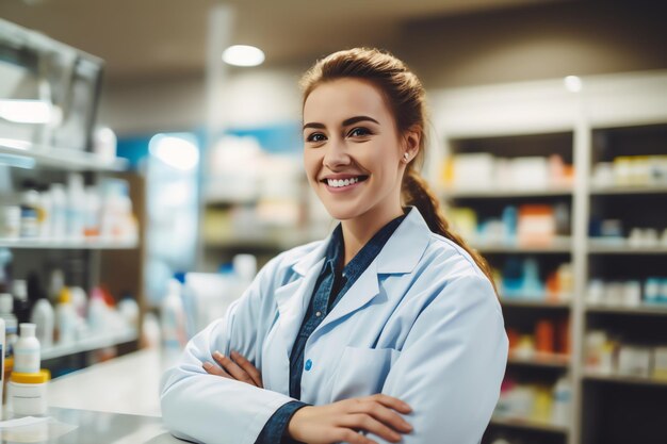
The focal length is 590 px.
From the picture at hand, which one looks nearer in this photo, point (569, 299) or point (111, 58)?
point (569, 299)

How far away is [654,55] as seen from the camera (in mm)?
3498

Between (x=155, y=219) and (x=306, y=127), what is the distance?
4.76 m

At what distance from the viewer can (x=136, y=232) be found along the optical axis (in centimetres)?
335

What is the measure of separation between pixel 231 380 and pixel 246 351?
21 centimetres

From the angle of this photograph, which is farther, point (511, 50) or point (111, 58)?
point (111, 58)

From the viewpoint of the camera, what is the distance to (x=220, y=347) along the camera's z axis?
151cm

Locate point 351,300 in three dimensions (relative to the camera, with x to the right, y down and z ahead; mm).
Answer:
(39, 175, 1301)

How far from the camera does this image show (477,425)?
3.66ft

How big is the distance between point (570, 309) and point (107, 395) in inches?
109

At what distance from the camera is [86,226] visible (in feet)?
9.61

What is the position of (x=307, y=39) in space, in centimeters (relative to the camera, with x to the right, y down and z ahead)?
(-20, -137, 441)

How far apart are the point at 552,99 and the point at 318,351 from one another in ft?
9.06

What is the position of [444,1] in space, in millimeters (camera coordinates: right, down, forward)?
(714, -1414, 3760)

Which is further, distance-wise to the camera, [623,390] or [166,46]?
[166,46]

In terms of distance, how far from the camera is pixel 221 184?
502 centimetres

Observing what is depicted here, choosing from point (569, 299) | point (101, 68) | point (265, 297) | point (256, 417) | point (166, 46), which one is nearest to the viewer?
point (256, 417)

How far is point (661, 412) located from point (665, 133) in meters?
1.64

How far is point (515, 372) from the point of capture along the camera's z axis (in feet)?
12.3

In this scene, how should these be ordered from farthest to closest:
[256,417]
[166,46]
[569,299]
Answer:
[166,46] → [569,299] → [256,417]

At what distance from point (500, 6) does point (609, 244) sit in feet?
5.53

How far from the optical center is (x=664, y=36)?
3479 millimetres

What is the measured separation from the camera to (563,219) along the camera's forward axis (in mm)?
3543
